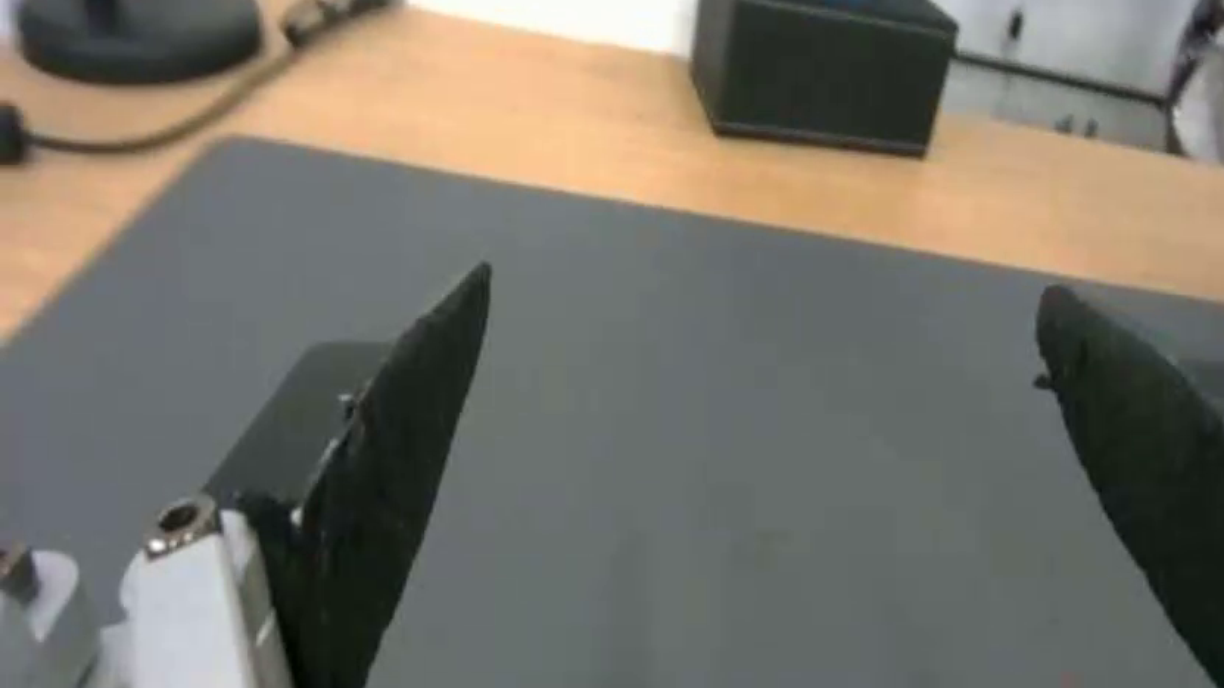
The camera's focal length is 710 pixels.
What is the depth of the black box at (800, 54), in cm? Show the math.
True span ≈ 21.8 cm
Endpoints: (696, 34), (943, 83)
Span in the image = √((943 − 696)² + (83 − 34)²) = 252 px
Distance = focal length × true span ÷ span in the image = 710 × 21.8 ÷ 252 = 61.4 cm
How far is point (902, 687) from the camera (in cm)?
27.5
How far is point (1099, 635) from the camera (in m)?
0.309
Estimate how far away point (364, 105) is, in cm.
52.7
